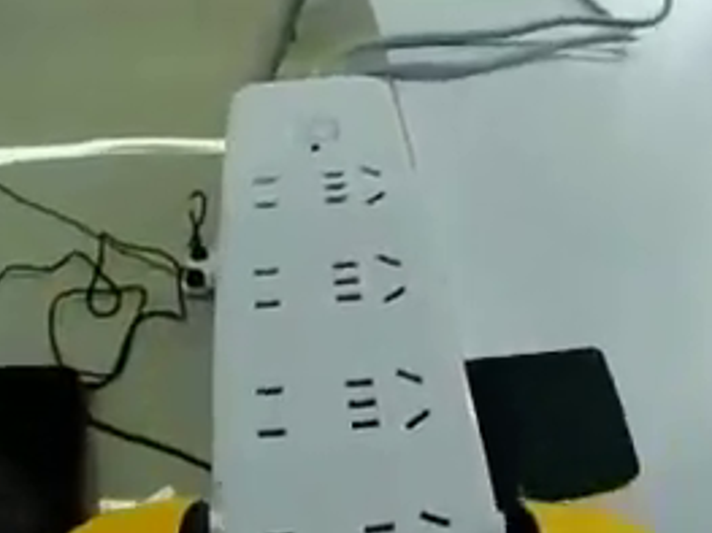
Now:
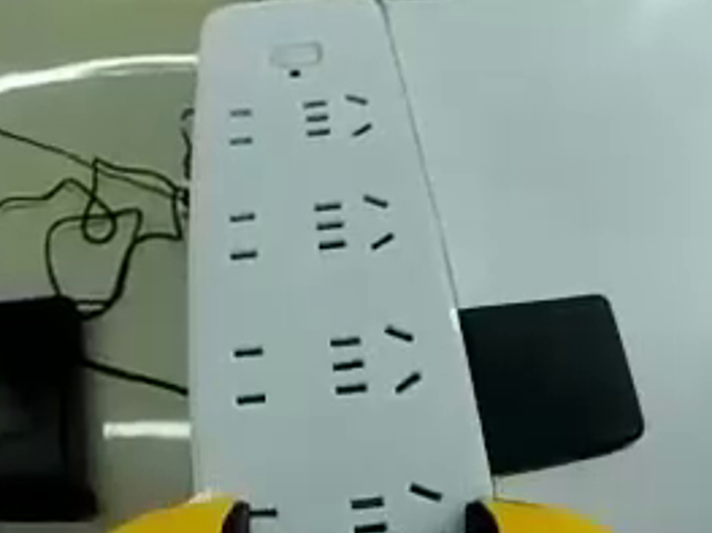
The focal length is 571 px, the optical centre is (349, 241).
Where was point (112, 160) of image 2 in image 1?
[119, 237]
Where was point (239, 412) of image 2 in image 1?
[260, 444]
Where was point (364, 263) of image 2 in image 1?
[377, 314]
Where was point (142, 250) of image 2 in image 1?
[145, 327]
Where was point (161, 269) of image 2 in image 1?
[163, 346]
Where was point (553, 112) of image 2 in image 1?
[551, 185]
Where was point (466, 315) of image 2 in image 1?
[471, 365]
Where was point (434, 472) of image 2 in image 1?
[443, 500]
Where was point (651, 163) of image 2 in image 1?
[642, 230]
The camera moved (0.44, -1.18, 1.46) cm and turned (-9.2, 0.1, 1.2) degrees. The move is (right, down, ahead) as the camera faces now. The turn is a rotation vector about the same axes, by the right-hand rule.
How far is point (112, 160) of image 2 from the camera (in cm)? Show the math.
Same point in image 1: (119, 237)
Lens distortion: too large to triangulate
Depth by eye ≈ 109.1 cm
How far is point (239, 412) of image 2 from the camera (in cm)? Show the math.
Same point in image 1: (260, 444)
Lens distortion: too large to triangulate
Depth by eye ≈ 13.6 cm
